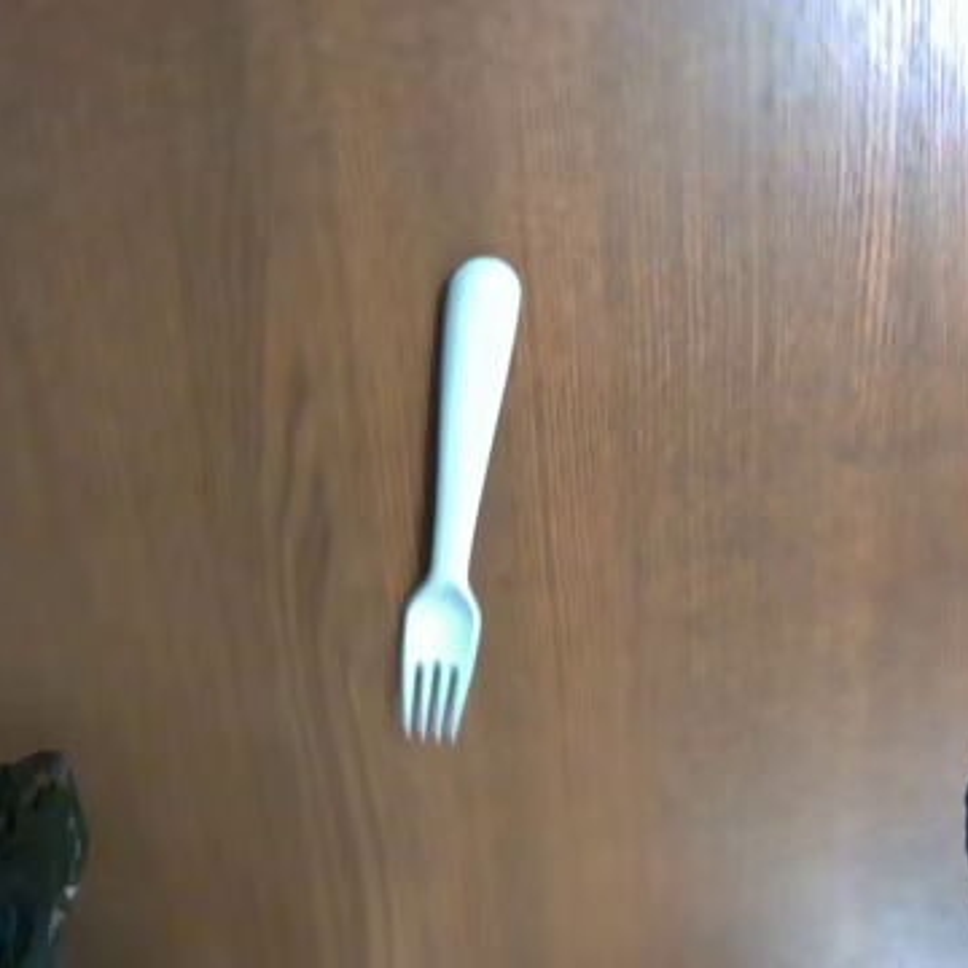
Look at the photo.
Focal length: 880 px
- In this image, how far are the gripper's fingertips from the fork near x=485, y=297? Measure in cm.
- about 19.7 centimetres
